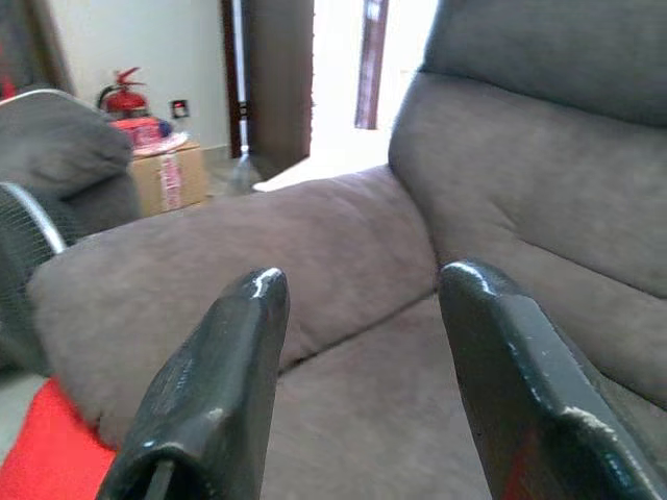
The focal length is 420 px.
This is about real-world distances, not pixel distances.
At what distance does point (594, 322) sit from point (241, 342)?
616 millimetres

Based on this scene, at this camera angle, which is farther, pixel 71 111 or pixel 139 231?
pixel 71 111

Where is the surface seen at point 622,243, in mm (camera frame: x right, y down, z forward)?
(375, -1, 540)

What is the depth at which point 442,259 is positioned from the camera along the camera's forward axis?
0.700m

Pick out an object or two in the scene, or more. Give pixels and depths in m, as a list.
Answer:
- pillow [47, 454]: 0.424 m
- armrest [261, 239]: 0.562 m

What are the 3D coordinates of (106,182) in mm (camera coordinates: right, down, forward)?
(-484, -132, 903)

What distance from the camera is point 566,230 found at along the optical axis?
579 mm

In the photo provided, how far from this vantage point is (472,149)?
658mm

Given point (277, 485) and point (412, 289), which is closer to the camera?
point (277, 485)

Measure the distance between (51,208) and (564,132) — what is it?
0.766 metres

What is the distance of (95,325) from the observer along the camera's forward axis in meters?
0.435

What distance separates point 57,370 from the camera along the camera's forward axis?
0.442 meters

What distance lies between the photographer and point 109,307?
1.460 ft

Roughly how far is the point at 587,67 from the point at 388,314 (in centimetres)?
43.3

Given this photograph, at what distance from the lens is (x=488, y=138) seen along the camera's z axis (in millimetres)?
647

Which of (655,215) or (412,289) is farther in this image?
(412,289)

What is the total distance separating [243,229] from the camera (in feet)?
1.855

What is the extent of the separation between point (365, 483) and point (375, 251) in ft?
1.068
